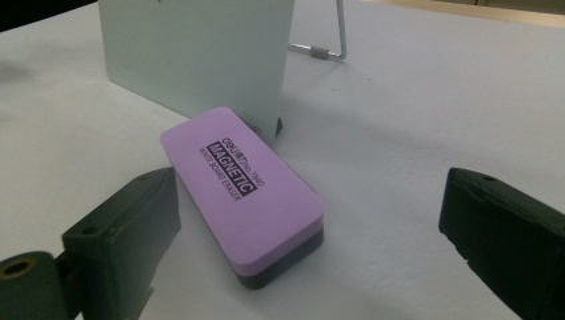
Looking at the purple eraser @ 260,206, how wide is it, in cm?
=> About 4.9 cm.
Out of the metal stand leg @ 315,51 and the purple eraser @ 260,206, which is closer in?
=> The purple eraser.
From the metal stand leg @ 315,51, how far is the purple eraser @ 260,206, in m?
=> About 0.207 m.
